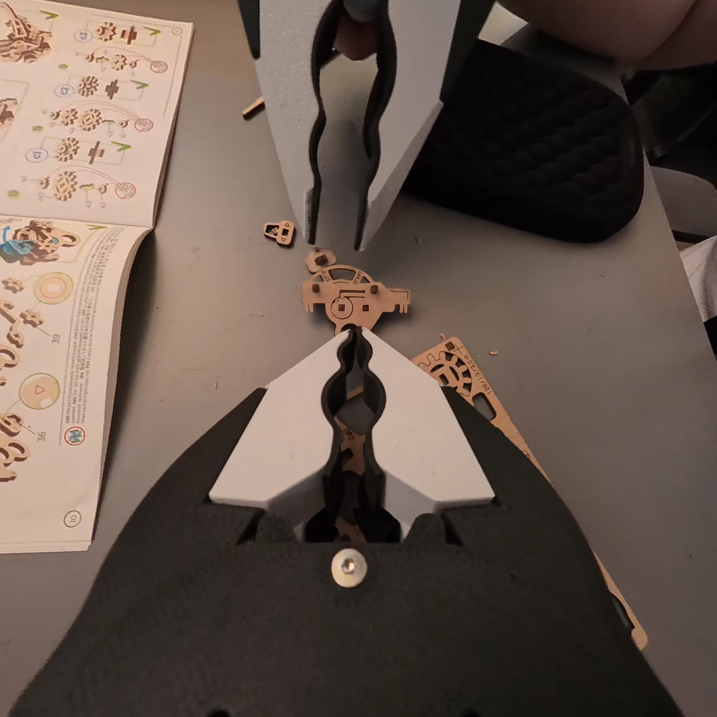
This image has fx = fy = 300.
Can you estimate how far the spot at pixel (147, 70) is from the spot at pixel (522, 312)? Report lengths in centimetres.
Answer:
approx. 27.0 centimetres
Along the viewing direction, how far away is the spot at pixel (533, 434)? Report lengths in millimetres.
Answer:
approx. 159 millimetres
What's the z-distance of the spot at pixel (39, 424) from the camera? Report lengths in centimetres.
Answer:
approx. 12.5 centimetres
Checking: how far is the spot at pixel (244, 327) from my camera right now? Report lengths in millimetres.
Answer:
approx. 154 millimetres
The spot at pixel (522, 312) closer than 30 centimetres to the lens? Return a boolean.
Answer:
true
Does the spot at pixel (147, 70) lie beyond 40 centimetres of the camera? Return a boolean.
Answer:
false
